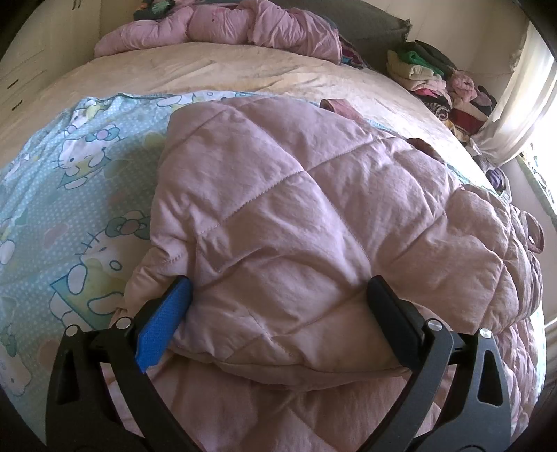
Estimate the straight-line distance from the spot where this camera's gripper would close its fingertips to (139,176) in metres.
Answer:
0.15

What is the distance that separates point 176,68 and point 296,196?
0.56 m

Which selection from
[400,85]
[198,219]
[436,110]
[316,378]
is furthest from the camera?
[400,85]

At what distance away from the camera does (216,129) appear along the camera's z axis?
11.9 cm

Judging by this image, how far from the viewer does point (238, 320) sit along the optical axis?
8.1cm

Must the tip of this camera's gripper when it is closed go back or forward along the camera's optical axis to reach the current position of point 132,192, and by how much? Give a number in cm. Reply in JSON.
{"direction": "forward", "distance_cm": 2.2}

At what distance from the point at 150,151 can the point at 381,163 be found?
0.21m

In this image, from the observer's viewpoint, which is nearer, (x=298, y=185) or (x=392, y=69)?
(x=298, y=185)

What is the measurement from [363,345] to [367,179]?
3.50 inches

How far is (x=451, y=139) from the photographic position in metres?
0.61

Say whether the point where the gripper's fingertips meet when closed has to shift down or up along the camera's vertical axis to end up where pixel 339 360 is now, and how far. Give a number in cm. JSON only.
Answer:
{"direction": "down", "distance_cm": 2.4}

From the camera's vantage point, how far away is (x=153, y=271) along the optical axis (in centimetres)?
8.8

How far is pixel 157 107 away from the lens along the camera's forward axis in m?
0.23

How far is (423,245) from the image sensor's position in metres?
0.10

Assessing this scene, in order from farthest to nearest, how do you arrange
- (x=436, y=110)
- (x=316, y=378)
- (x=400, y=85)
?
(x=400, y=85)
(x=436, y=110)
(x=316, y=378)

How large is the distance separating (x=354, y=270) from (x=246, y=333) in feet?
0.19

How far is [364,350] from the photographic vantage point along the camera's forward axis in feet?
0.25

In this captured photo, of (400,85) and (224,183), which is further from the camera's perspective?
(400,85)

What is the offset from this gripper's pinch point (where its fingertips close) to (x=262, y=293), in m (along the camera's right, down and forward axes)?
(-0.006, -0.005, -0.045)

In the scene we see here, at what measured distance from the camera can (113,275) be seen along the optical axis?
0.356 ft

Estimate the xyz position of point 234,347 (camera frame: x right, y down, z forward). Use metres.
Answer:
(-0.018, 0.052, 0.076)

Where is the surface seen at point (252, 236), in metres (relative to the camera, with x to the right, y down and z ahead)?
(-0.012, 0.007, 0.095)

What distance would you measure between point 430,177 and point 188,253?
173 millimetres

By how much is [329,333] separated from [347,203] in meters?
0.07

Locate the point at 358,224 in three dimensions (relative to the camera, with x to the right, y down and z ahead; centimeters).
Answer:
(4.2, 0.1, 10.7)

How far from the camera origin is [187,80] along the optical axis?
0.34 m
